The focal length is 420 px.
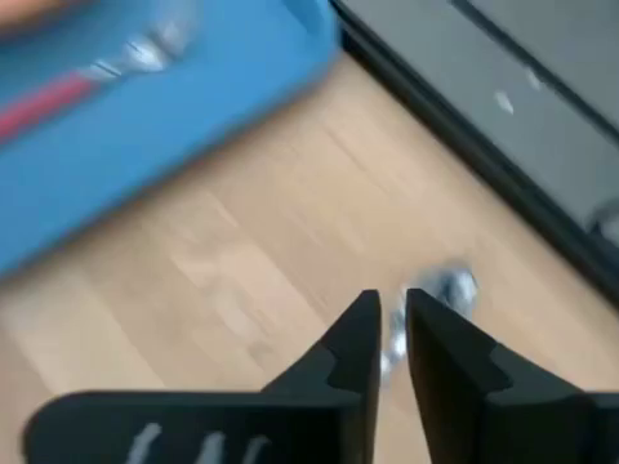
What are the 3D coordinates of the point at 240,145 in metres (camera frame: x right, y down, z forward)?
(-0.049, -0.063, 0.307)

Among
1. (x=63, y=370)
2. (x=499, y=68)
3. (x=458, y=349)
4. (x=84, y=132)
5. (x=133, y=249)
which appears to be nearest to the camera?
(x=458, y=349)

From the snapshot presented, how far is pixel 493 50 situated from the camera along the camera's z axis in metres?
1.376

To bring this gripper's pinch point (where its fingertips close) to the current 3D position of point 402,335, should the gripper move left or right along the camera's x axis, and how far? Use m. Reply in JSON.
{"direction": "right", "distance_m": 0.039}

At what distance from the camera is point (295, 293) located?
27.0cm

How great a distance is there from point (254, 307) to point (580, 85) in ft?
5.429

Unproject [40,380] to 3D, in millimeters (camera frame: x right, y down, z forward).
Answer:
(-150, 84, 248)

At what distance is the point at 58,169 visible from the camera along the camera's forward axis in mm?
294

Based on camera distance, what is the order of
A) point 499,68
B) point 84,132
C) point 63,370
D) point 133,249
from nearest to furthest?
point 63,370 → point 133,249 → point 84,132 → point 499,68

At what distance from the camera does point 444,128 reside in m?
0.304

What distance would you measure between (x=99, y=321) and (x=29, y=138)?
14.0 centimetres

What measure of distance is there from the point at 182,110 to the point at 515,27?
163.0cm

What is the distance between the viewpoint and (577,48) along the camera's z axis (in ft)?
4.896

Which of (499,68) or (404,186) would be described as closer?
(404,186)

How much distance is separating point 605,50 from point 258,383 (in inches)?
74.20

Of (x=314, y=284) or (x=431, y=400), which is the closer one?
(x=431, y=400)

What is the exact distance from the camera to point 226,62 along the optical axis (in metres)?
0.331

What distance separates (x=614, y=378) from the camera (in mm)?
254

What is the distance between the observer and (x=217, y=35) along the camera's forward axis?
0.340 m

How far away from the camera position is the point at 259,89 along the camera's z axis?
324mm

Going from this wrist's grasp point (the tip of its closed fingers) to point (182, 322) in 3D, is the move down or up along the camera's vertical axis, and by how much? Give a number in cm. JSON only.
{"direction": "down", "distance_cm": 3.6}

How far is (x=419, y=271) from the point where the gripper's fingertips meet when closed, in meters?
0.178

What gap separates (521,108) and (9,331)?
4.757 feet

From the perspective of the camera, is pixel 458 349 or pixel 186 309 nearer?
pixel 458 349

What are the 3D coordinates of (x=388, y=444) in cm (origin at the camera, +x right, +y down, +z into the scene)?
(4.7, 12.4, 24.0)

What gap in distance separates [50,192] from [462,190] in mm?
281

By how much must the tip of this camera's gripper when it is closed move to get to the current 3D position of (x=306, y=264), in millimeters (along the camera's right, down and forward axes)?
(-23, 3, 170)
